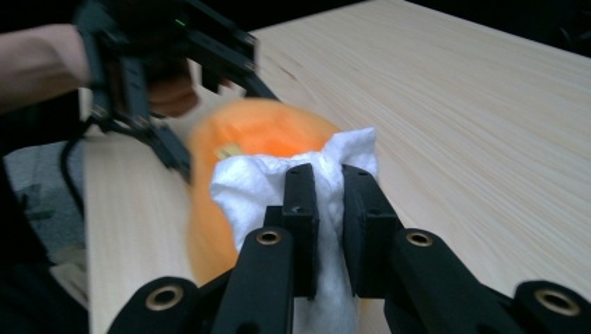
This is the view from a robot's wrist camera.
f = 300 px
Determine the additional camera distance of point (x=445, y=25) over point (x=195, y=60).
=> 29.5 cm.
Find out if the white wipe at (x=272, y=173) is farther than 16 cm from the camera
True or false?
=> False.
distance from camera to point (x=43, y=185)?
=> 128.2 cm.
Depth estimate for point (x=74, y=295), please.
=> 29.7 cm.
